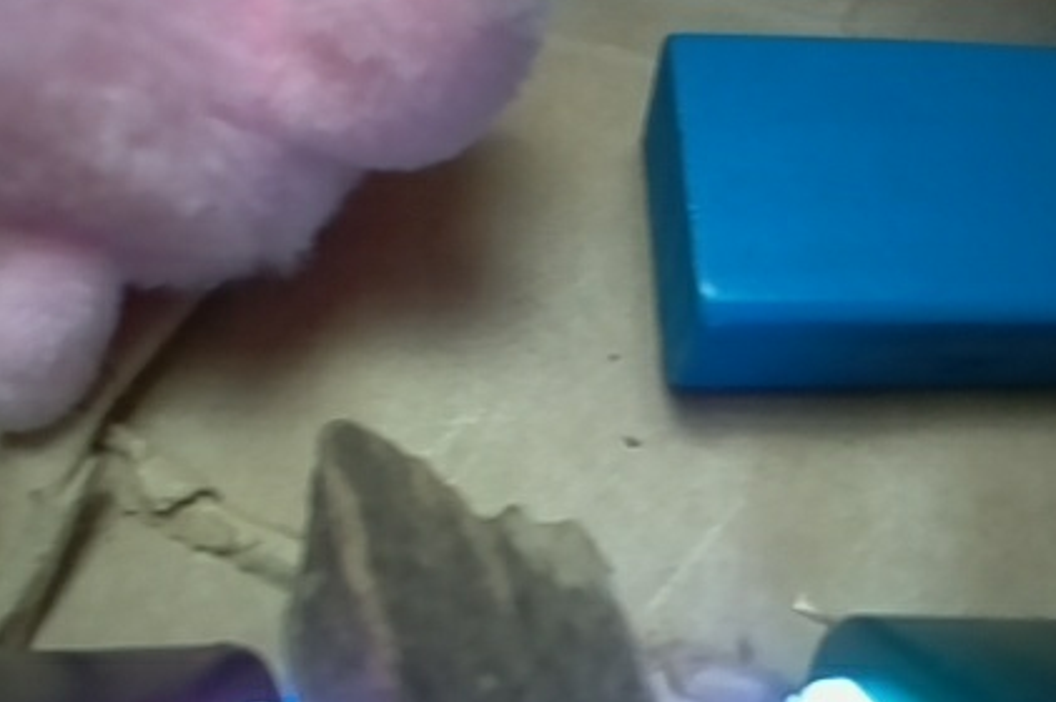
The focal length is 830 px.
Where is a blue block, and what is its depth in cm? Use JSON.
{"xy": [889, 214], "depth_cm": 6.9}
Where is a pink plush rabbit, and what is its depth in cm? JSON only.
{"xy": [76, 51], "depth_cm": 5.3}
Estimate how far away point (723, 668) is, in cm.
7.0
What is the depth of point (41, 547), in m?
0.069
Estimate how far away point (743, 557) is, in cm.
7.4
